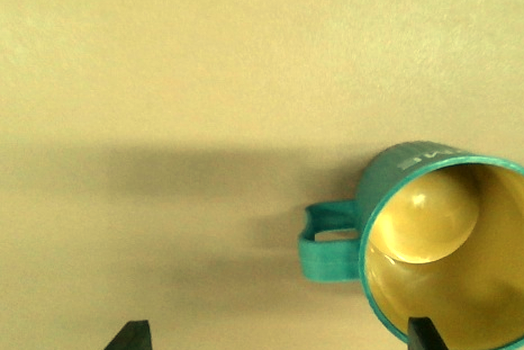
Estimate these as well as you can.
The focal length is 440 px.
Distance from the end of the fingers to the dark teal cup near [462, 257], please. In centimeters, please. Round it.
13 centimeters

